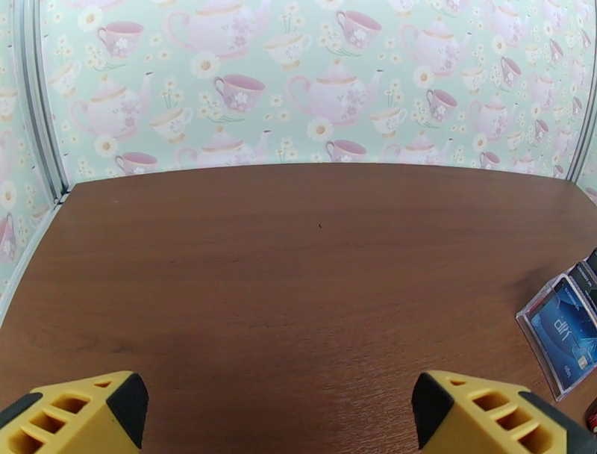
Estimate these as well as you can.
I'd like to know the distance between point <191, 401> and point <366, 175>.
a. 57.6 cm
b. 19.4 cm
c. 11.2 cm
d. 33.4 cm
d
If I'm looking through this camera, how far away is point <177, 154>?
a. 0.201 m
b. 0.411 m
b
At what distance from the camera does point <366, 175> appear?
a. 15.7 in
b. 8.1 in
a
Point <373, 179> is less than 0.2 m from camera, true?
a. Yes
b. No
b
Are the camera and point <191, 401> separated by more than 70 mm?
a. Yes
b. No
a
